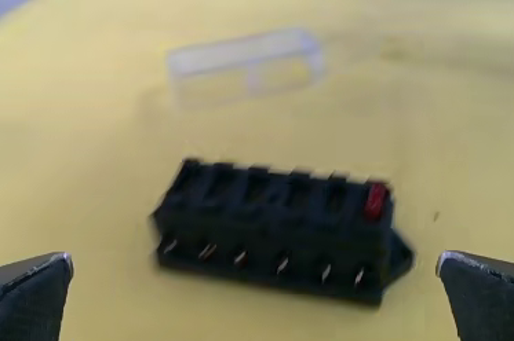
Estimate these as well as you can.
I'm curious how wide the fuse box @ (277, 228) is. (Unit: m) It's about 0.049 m across.
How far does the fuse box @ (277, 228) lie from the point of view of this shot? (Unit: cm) The camera is 20.4 cm from the fuse box @ (277, 228).
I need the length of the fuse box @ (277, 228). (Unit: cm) My estimate is 10.3 cm.
